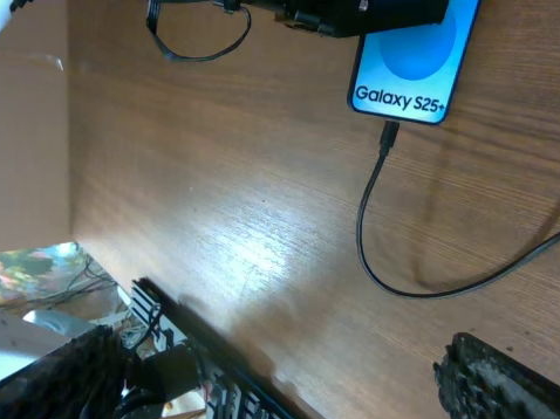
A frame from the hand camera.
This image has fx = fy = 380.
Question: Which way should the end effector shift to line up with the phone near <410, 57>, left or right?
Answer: Measured against the claw, the phone near <410, 57> lies right.

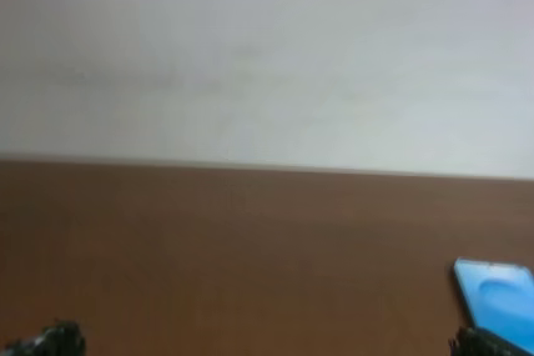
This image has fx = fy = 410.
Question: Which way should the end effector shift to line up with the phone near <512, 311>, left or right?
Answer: Measured against the claw, the phone near <512, 311> lies right.

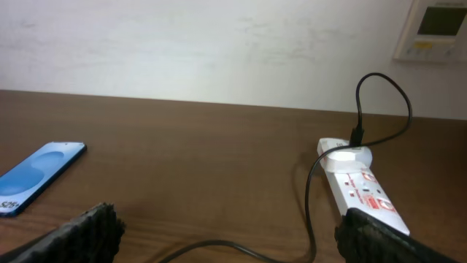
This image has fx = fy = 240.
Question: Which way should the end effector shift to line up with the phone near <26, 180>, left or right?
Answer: Measured against the claw, the phone near <26, 180> lies left.

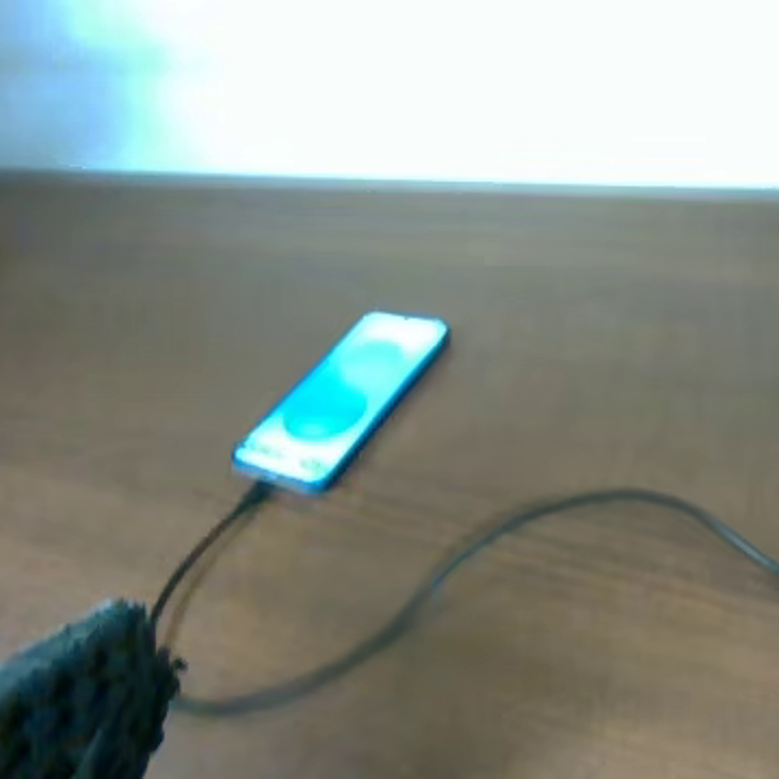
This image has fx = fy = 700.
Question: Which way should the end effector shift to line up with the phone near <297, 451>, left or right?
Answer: Measured against the claw, the phone near <297, 451> lies left.

